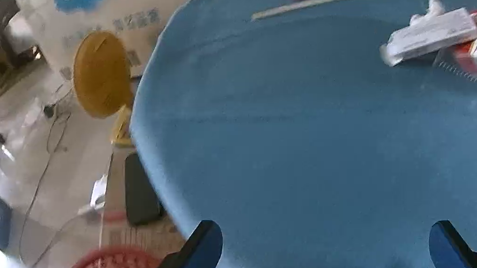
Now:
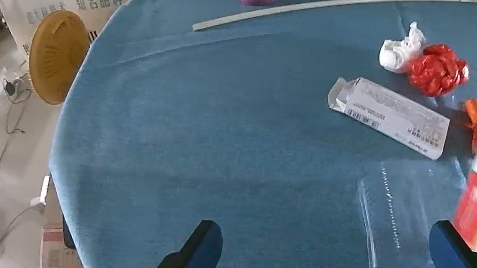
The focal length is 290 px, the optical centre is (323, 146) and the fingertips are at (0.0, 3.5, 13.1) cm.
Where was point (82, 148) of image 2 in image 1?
[166, 108]
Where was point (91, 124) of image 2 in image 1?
[172, 91]
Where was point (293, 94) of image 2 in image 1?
[346, 56]
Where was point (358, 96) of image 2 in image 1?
[402, 41]
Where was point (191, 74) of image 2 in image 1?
[255, 50]
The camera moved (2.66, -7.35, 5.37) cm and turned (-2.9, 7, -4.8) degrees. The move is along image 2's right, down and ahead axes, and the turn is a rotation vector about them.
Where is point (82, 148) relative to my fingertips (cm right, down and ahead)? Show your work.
In image 1: (166, 108)
Lens distortion: too large to triangulate
Depth ≈ 20.7 cm
Right of the camera ≈ -23.3 cm
Down from the camera ≈ 0.2 cm
Offset = (right, down, depth) − fingertips = (-23.3, 0.2, 20.7) − (0.0, 3.5, 13.1) = (-23.3, -3.3, 7.6) cm
If I closed now, would that point be between the fingertips? no
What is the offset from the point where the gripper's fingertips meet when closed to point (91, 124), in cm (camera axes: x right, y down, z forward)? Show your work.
In image 1: (172, 91)
Lens distortion: too large to triangulate
Depth ≈ 22.2 cm
Right of the camera ≈ -23.5 cm
Down from the camera ≈ -2.2 cm
Offset = (right, down, depth) − fingertips = (-23.5, -2.2, 22.2) − (0.0, 3.5, 13.1) = (-23.5, -5.7, 9.1) cm
If I closed now, would that point be between the fingertips? no
